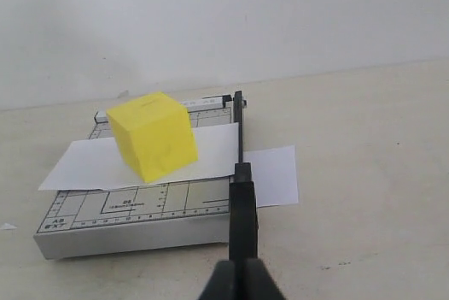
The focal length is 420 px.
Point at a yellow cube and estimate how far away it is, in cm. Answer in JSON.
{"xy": [150, 124], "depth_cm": 38.5}
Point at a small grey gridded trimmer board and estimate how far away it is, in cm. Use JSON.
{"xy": [180, 214], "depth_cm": 36.8}
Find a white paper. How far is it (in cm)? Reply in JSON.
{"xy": [91, 164], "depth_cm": 45.2}
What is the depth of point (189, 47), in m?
0.632
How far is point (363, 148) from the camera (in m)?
0.481
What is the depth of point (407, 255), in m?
0.348
